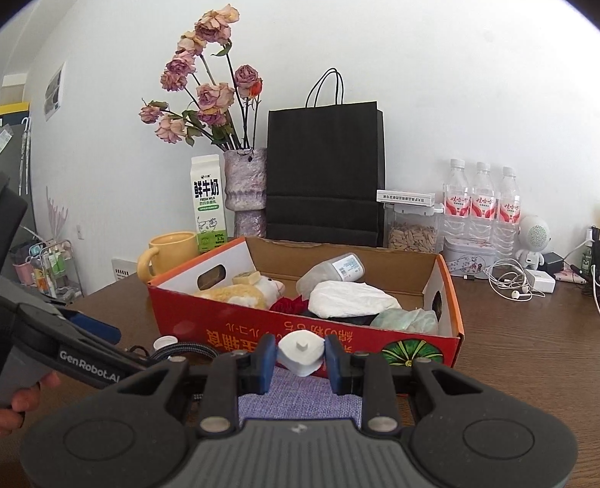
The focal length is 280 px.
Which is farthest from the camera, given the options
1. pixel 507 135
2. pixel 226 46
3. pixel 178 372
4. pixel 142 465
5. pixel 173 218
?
pixel 173 218

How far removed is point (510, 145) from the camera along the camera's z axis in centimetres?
48.6

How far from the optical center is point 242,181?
0.641 metres

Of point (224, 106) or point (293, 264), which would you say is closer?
point (293, 264)

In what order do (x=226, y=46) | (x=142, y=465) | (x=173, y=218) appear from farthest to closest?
(x=173, y=218) → (x=226, y=46) → (x=142, y=465)

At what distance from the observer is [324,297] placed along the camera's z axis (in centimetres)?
28.2

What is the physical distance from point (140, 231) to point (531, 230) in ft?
4.187

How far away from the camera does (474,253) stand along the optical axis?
0.465 meters

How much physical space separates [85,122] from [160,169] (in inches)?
29.60

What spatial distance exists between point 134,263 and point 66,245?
0.785 metres

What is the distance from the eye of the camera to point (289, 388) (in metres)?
0.205

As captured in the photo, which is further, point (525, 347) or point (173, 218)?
point (173, 218)

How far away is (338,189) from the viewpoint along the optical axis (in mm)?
569

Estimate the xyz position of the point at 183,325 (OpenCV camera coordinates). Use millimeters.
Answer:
(-129, 87, 287)

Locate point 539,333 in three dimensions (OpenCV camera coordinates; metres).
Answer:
(0.332, 0.112, 0.274)

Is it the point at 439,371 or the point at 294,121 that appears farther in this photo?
the point at 294,121

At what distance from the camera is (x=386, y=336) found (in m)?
0.202

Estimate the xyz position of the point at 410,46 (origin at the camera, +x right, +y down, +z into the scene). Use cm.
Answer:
(25.7, -47.7, 52.0)

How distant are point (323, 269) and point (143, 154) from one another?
92.5 cm

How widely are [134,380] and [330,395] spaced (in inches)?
6.53

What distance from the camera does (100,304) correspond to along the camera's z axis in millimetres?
395

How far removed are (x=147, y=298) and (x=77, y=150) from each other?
137.1cm

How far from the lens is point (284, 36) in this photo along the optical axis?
2.057ft
